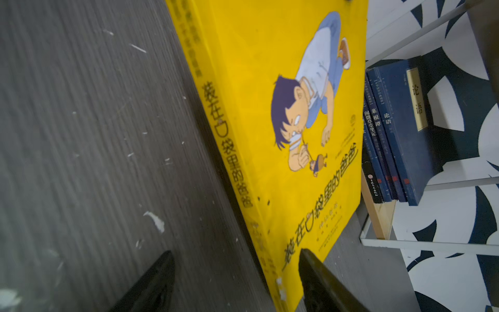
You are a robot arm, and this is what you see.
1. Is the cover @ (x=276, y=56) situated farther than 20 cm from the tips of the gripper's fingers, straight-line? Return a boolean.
False
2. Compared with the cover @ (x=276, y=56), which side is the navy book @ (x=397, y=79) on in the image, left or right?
Right
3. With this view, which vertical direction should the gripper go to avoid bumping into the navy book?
Down
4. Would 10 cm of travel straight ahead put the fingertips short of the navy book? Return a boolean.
True
